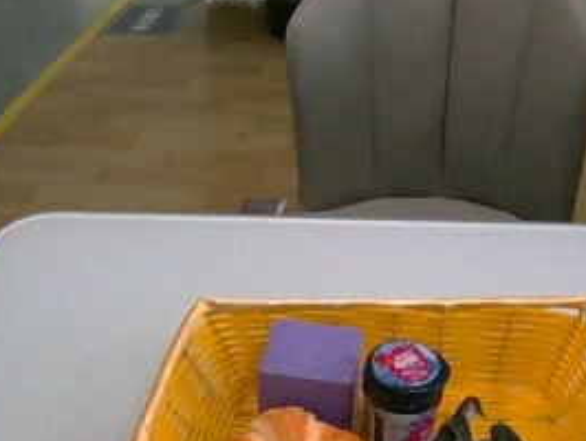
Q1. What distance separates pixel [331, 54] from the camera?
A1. about 4.0 feet

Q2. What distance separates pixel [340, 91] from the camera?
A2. about 4.1 feet

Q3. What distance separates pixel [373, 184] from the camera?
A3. about 4.4 feet

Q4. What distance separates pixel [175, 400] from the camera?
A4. about 1.8 feet

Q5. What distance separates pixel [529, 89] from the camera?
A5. about 3.8 feet

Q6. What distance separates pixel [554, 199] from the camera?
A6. about 3.9 feet

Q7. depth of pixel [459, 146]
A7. about 4.1 feet

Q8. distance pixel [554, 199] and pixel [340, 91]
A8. about 1.1 feet

